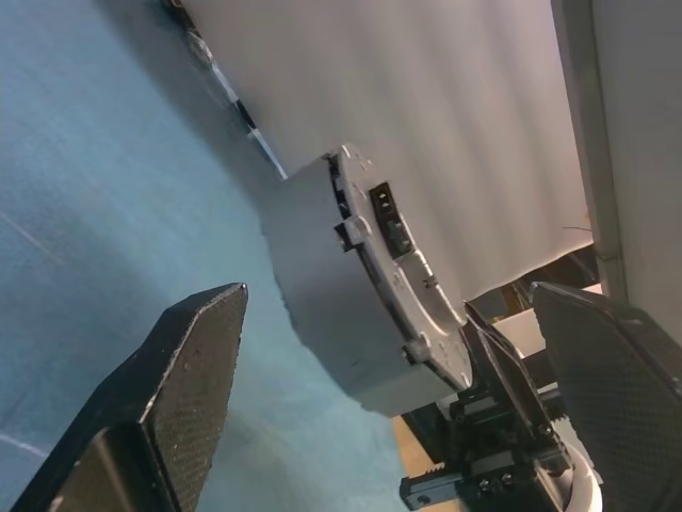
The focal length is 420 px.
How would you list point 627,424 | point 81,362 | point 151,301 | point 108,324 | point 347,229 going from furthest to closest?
point 151,301 > point 108,324 > point 81,362 > point 347,229 > point 627,424

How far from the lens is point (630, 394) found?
2.72 inches

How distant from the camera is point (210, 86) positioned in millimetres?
557

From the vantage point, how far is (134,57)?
0.358 meters

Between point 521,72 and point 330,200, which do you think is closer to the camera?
point 330,200

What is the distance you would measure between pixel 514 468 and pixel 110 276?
19.6cm

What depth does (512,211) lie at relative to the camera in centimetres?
76.4

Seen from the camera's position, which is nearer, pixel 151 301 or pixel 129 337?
pixel 129 337

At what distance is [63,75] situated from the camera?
242 millimetres

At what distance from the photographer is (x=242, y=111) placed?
0.624 meters

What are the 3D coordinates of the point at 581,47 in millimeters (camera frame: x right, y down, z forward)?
(297, -268, 509)

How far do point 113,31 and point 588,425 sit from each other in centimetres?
42.4

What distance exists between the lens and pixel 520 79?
61.5cm

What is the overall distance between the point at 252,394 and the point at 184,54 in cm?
46.1

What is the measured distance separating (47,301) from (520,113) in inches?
26.73

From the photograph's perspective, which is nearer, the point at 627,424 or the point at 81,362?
the point at 627,424

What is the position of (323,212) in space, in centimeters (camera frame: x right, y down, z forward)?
(-0.5, -1.2, 10.2)

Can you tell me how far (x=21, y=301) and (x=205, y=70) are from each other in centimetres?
51.8

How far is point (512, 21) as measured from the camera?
567mm

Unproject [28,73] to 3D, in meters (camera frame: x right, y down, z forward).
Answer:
(-0.165, -0.099, 0.213)

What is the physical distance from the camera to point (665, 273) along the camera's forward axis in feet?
1.963

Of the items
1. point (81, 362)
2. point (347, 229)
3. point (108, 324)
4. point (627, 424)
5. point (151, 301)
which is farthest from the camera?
point (151, 301)

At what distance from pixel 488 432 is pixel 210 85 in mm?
552
